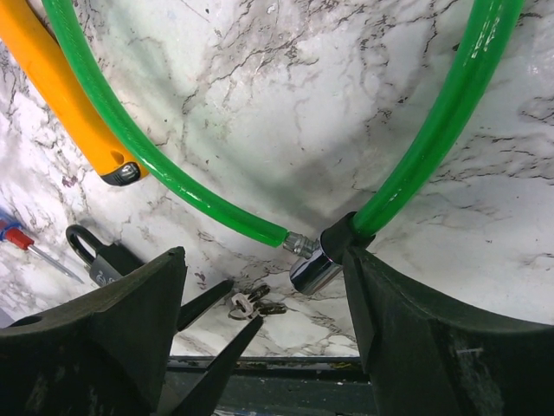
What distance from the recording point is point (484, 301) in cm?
16.6

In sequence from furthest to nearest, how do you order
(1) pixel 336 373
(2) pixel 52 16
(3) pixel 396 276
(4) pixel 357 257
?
(1) pixel 336 373 → (2) pixel 52 16 → (4) pixel 357 257 → (3) pixel 396 276

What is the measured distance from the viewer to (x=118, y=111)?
16.3 cm

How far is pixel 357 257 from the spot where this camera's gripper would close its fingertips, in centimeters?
4.2

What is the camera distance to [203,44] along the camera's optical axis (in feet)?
0.51

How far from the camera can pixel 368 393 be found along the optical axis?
0.842 ft

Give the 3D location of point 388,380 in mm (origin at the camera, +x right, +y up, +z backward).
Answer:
(30, -46, -92)

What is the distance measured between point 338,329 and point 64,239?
282mm

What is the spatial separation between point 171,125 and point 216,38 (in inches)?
2.32

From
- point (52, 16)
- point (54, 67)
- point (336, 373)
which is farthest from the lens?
point (336, 373)

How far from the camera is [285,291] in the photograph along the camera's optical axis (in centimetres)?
23.0

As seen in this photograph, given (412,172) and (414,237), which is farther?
(414,237)

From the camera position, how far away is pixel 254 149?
17.6cm

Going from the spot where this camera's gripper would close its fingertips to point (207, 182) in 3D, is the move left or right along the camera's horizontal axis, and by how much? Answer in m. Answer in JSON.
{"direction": "left", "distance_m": 0.038}

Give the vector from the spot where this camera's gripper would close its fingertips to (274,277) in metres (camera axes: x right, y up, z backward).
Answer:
(0.003, -0.025, -0.077)

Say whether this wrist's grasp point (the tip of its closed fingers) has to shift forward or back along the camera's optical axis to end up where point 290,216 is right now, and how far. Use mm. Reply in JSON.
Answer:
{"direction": "forward", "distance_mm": 41}

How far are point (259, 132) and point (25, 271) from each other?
44.3cm

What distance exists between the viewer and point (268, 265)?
0.728ft

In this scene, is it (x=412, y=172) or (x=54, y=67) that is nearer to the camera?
(x=412, y=172)

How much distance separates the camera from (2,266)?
0.47 m

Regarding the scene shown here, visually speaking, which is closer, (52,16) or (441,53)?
(441,53)

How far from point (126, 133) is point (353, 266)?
123 mm

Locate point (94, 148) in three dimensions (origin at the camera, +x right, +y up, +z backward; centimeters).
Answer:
(-10.8, 3.6, -19.6)

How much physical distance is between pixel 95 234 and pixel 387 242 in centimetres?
25.4

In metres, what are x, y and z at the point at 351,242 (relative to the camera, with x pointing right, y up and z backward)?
(0.033, -0.015, -0.156)

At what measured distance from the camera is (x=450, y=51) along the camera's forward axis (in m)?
0.12

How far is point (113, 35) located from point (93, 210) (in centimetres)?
15.5
